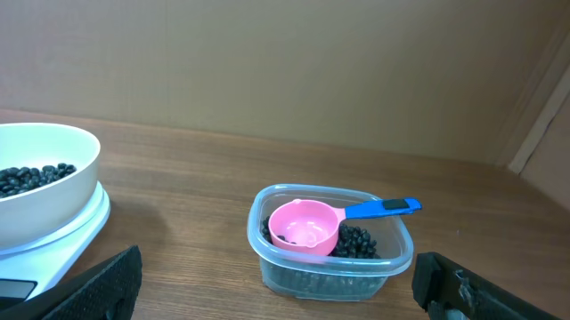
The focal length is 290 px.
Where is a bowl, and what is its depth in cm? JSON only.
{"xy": [38, 145], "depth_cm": 34.3}
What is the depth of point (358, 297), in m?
0.288
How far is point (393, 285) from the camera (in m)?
0.320
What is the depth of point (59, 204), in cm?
26.1
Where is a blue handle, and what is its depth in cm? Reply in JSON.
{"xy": [383, 208], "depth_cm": 30.1}
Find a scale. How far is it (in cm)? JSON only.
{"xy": [36, 262], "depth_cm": 26.2}
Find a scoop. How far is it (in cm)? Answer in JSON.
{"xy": [305, 220], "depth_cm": 32.3}
